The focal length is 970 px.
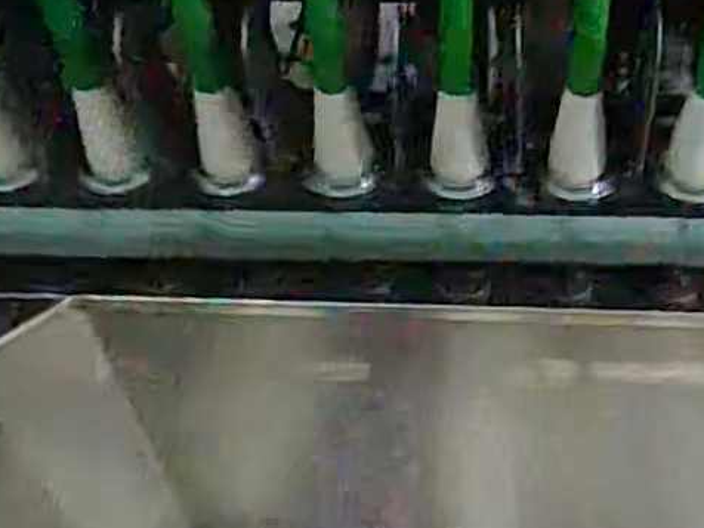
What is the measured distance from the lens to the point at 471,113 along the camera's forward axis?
53.9cm

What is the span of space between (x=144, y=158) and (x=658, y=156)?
30.2 centimetres

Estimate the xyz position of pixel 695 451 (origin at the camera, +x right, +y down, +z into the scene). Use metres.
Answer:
(0.203, 0.110, 0.561)

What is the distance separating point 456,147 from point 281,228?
114mm

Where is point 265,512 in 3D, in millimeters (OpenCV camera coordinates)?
(-53, 157, 649)

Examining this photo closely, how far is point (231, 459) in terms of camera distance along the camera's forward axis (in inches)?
23.80

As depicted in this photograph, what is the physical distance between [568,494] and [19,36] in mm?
438

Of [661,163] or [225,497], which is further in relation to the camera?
[225,497]

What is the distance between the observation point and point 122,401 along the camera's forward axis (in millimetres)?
554

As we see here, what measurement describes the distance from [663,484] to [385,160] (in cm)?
26.7

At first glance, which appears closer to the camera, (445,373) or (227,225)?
(445,373)

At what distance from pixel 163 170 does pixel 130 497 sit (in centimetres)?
19.8

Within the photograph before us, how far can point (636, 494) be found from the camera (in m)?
0.621

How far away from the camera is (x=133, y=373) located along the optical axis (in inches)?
21.03

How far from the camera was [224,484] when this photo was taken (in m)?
0.624

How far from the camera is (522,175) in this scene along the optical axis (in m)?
0.560

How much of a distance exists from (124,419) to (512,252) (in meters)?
0.236

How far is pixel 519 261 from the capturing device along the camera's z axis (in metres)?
0.561

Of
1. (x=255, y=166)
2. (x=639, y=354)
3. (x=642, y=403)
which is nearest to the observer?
(x=639, y=354)

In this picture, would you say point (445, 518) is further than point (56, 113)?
Yes

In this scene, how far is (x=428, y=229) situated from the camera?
1.841 feet

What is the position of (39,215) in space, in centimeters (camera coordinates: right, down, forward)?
(-18.2, -3.1, 59.7)

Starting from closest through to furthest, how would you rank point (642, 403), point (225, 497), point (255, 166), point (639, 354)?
point (639, 354) < point (642, 403) < point (255, 166) < point (225, 497)
